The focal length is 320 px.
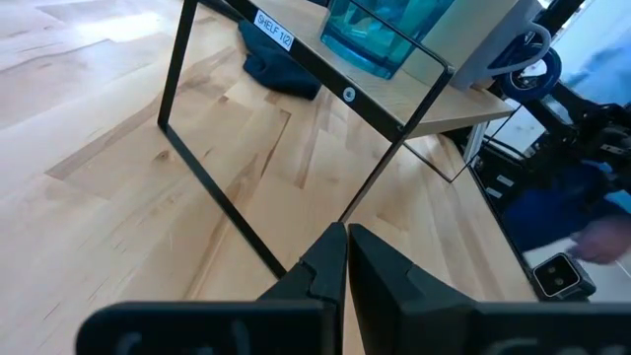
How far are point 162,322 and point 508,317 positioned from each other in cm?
3.8

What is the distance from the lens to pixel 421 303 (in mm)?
56

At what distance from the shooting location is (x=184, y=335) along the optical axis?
35 millimetres

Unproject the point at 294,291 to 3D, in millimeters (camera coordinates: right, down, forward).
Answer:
(-5, 21, 61)

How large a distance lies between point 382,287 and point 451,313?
2.7cm

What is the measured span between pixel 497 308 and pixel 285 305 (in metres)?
0.02

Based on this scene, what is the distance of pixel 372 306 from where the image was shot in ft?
0.24

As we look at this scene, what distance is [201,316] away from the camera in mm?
34

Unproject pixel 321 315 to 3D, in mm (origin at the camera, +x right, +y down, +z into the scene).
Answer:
(0, 14, 34)

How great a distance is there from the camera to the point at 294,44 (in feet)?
0.65

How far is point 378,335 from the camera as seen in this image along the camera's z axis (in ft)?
0.23

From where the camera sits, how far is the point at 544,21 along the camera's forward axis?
0.58m

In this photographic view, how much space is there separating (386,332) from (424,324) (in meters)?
0.02

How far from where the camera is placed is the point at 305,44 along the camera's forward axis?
0.637 ft

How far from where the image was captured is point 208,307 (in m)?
0.04

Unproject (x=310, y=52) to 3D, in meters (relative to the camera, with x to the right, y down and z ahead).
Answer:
(-0.005, -0.077, 0.193)
